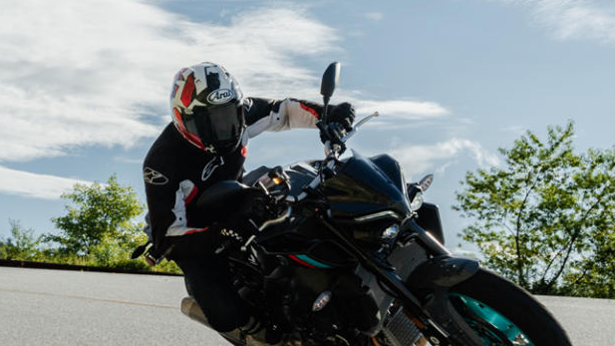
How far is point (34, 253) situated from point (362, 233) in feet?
138

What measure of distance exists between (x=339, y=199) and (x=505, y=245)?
126 feet

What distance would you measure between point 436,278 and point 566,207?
39.7m

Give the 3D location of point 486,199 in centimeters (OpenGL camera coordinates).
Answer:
(1002, -151, -4142)

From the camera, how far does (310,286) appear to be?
13.8ft

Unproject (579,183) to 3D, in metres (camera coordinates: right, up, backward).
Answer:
(15.34, -0.62, -41.67)

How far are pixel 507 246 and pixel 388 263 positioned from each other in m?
38.4

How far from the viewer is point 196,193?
4812mm

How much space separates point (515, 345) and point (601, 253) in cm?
3911

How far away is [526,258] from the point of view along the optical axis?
40.5 metres

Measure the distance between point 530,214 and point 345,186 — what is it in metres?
39.0

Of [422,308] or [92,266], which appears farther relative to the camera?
[92,266]

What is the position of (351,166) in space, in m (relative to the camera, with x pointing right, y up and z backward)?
(0.25, 0.04, -4.19)

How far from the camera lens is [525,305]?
3.84m

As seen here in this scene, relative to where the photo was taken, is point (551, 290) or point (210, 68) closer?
point (210, 68)

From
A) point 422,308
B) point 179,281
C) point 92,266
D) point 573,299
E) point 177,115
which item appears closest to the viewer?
point 422,308

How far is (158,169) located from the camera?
16.3ft

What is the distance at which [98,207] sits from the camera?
5823 cm

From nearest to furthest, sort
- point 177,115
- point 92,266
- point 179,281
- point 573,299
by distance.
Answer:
point 177,115, point 573,299, point 179,281, point 92,266

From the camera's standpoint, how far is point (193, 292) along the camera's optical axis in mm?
4813

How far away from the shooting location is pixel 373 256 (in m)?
4.06

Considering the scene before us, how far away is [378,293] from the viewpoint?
4041mm
